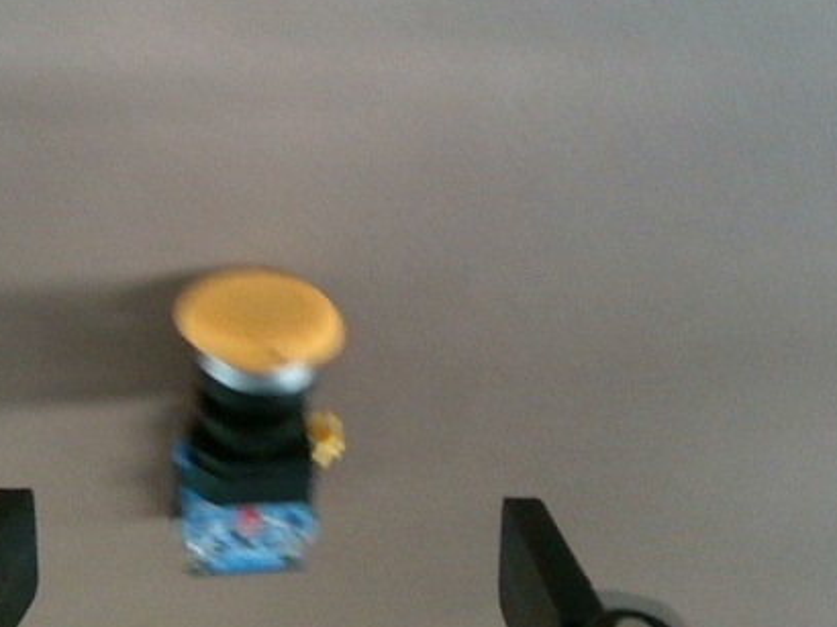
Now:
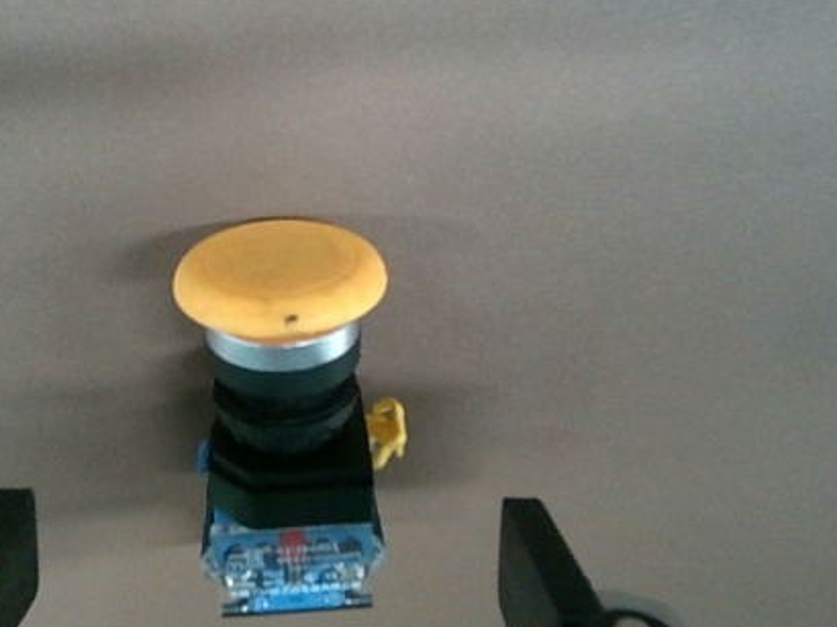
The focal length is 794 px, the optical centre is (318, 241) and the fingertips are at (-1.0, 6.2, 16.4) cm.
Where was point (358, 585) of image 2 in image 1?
[295, 552]
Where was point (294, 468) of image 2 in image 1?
[257, 462]
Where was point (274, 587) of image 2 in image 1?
[231, 552]
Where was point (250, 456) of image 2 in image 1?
[224, 452]
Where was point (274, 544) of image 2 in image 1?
[233, 518]
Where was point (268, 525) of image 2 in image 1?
[231, 504]
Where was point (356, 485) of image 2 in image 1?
[300, 476]
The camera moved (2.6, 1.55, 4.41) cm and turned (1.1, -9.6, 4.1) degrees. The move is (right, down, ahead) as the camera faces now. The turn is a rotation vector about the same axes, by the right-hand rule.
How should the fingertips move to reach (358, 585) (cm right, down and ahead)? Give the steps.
Same point in image 1: (295, 552)
Lens distortion: small
Without the rotation = (295, 552) rotated by (-1.1, 9.6, -4.1) degrees = (452, 570)
Disparity in x = 452 - 358 = 94 px
Pixels from centre = 452 - 318 = 134 px
Depth = (focal length * move right - pixels from centre * move ahead) / disparity = (794 * 2.6 - 134 * 4.41) / 94 = (2064.4 - 590.94) / 94 = 1473.46 / 94 = 15.7 cm
Right of the camera = (x - centre x) * depth / focal length = (358 - 318) * 15.7 / 794 = 0.8 cm
Down from the camera = (y - centre y) * depth / focal length = (585 - 241) * 15.7 / 794 = 6.8 cm
From the fingertips = (right, down, depth) - fingertips = (0.8, 6.8, 15.7) - (-1.0, 6.2, 16.4) = (1.8, 0.6, -0.7) cm
Is that point where the fingertips would close? yes
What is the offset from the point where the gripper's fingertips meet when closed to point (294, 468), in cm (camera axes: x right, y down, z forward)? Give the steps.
Same point in image 1: (257, 462)
Lens distortion: small
Without the rotation = (257, 462) rotated by (-1.1, 9.6, -4.1) degrees = (407, 478)
Disparity in x = 407 - 294 = 113 px
Pixels from centre = 407 - 318 = 89 px
Depth = (focal length * move right - pixels from centre * move ahead) / disparity = (794 * 2.6 - 89 * 4.41) / 113 = (2064.4 - 392.49) / 113 = 1671.91 / 113 = 14.8 cm
Right of the camera = (x - centre x) * depth / focal length = (294 - 318) * 14.8 / 794 = -0.4 cm
Down from the camera = (y - centre y) * depth / focal length = (468 - 241) * 14.8 / 794 = 4.2 cm
From the fingertips = (right, down, depth) - fingertips = (-0.4, 4.2, 14.8) - (-1.0, 6.2, 16.4) = (0.6, -2.0, -1.6) cm
Is that point where the fingertips would close? no
